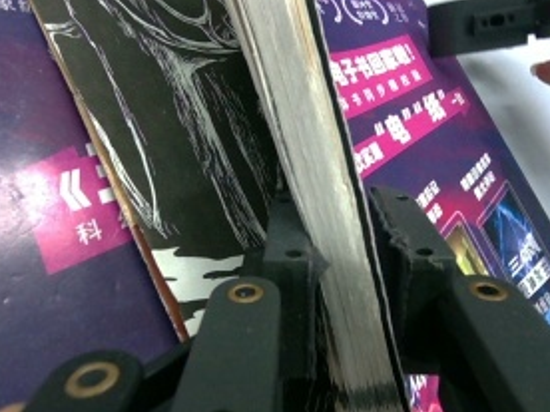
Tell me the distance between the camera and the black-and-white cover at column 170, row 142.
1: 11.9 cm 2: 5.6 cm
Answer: 1
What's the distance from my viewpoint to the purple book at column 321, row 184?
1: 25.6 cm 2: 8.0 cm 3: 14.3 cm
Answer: 2
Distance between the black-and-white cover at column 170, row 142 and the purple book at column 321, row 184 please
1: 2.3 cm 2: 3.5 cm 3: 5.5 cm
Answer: 3
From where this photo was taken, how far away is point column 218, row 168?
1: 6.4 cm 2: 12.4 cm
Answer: 2
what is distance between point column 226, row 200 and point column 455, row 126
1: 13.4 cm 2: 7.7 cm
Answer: 1
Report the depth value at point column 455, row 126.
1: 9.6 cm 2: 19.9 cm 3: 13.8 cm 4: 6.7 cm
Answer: 2
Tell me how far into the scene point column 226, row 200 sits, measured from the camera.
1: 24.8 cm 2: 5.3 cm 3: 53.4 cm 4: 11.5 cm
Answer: 4
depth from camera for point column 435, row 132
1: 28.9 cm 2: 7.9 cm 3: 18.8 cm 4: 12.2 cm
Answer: 3
